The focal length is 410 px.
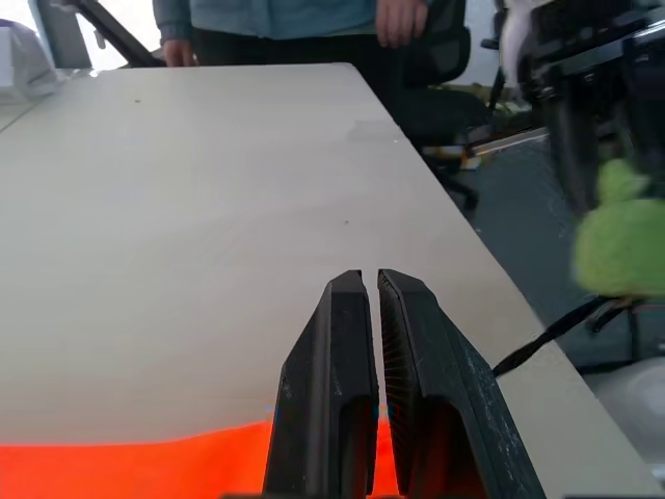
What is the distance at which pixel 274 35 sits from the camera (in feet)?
2.29

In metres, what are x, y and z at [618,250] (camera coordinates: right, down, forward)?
(0.081, -0.001, 0.113)

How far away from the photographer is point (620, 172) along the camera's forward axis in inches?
5.09

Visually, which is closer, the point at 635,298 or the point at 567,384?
the point at 635,298

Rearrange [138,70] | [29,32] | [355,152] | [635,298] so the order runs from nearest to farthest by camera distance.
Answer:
[635,298] → [355,152] → [29,32] → [138,70]

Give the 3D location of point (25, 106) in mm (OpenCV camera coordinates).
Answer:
(-344, -166, 460)

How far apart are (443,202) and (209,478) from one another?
236 mm

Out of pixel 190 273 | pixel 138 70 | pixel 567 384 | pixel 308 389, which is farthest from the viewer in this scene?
pixel 138 70

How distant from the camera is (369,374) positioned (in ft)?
0.21

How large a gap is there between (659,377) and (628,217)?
1.038 ft

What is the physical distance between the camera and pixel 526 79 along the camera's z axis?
17.9cm

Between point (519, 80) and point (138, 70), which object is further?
point (138, 70)

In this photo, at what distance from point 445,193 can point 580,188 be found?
0.17m

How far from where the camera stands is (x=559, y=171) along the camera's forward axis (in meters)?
0.16

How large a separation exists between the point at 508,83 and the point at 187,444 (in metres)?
0.21

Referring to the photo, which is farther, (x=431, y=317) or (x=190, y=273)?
(x=190, y=273)

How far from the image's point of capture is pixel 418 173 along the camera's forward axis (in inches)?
13.49

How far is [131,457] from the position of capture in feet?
0.48

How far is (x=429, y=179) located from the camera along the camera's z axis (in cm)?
33.3

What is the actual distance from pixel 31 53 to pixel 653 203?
65.5 centimetres

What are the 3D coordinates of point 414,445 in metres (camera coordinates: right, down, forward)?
(0.013, 0.031, 0.065)

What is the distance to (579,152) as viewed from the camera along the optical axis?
0.15 m

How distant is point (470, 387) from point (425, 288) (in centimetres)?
2.4
